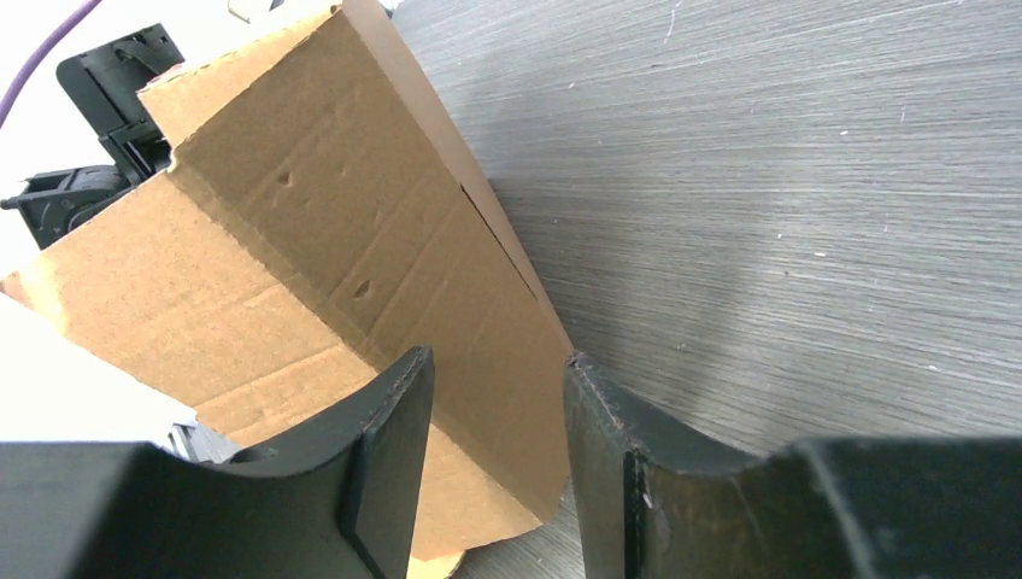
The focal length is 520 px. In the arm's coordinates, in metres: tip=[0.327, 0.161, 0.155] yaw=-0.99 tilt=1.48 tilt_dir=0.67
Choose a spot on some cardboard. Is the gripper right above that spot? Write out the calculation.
Cardboard: at (313, 252)
Where the gripper would land: (699, 460)
Gap right in the image ≈ -0.018 m
Gap up in the image ≈ 0.018 m
Image right, in the arm's axes = (cos(yaw), sin(yaw)) = (cos(-0.99), sin(-0.99)) = (0.549, -0.836)
Image up, in the arm's axes = (-sin(yaw), cos(yaw)) = (0.836, 0.549)
Move = gap right × image right + gap up × image up = -0.018 × (0.549, -0.836) + 0.018 × (0.836, 0.549) = (0.005, 0.025) m
Goal = tip + move = (0.327, 0.161) + (0.005, 0.025) = (0.332, 0.186) m
Length of the move = √(0.005² + 0.025²) = 0.025 m
Lined up (within 0.02 m)? 0.025 ≥ 0.02, so no
